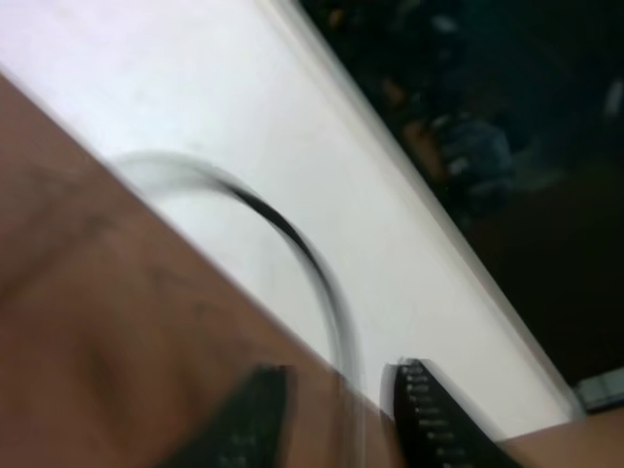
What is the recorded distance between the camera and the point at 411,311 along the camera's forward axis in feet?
2.570

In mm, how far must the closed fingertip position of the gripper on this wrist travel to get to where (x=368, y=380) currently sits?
881

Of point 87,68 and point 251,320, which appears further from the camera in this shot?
point 251,320

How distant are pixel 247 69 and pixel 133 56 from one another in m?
0.155

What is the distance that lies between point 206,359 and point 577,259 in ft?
2.418

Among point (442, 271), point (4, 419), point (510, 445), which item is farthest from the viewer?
point (510, 445)

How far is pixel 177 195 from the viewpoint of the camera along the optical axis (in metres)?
0.702

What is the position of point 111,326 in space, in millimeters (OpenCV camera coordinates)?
(-262, 122, 568)

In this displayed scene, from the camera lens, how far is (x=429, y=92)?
27.70 inches

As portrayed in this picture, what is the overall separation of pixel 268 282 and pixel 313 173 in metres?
0.245

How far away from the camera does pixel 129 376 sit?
0.557 m

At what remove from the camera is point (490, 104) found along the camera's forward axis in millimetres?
701

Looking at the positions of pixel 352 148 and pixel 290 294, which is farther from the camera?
pixel 290 294

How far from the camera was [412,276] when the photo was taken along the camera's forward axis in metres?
0.736

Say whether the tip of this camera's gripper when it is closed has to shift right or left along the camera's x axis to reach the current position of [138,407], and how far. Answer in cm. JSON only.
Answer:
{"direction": "left", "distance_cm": 22.5}

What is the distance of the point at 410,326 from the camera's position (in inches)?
31.85

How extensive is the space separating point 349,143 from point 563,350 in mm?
759

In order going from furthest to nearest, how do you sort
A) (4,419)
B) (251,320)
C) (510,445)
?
(510,445), (251,320), (4,419)

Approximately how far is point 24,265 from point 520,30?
30.10 inches

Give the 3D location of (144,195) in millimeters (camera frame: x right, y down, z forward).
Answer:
(-273, -63, 711)

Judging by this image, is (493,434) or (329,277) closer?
(329,277)

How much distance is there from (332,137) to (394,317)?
0.378 metres

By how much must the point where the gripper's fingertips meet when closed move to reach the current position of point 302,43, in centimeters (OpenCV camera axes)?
(-1.7, -27.8, 44.7)

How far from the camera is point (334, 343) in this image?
864mm

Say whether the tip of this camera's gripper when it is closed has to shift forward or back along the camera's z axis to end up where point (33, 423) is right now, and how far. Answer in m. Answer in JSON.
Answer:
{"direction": "forward", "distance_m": 0.360}

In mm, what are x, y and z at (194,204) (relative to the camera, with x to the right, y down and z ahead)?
(-192, -48, 708)

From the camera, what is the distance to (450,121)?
2.372 ft
